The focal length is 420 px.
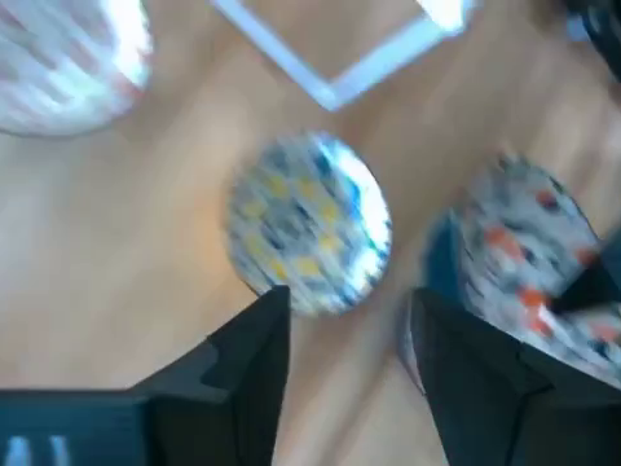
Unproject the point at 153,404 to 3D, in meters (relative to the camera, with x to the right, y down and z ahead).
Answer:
(-0.013, 0.014, 0.034)

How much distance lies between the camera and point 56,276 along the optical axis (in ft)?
0.86

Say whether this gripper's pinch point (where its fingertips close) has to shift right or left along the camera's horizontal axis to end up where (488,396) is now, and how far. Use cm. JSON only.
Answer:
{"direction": "right", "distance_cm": 1.7}

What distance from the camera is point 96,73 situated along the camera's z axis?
257mm

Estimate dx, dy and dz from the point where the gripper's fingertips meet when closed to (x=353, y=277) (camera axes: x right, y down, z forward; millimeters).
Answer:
(18, 11, 187)

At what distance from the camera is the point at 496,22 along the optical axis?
16.60 inches

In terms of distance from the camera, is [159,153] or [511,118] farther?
[511,118]

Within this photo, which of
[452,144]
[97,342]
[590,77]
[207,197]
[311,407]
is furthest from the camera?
[590,77]

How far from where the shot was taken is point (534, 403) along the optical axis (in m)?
0.06

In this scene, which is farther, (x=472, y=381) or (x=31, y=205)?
(x=31, y=205)

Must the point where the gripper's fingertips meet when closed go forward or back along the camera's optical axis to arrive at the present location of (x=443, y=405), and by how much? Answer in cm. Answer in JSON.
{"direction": "back", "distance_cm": 2.4}

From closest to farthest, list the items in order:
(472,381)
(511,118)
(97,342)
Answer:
(472,381), (97,342), (511,118)

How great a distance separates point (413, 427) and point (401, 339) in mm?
79

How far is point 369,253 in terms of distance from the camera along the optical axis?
0.30 meters

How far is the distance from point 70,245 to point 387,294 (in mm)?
240

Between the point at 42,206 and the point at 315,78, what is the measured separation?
0.21 m

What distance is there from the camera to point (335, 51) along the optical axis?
1.139 feet

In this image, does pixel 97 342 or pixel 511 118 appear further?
pixel 511 118

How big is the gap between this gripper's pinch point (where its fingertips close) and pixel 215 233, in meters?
0.21

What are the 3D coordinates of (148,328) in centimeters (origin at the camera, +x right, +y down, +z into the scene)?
(-10.9, 6.4, 28.3)

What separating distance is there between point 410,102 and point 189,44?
0.19 meters

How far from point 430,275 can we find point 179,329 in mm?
218

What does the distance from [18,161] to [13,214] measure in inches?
1.28

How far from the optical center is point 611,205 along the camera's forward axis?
48.5cm

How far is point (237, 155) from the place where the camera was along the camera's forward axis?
1.021ft

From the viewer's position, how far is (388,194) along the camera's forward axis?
362 mm

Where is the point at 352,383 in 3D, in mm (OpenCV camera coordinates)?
(35, 124, 341)
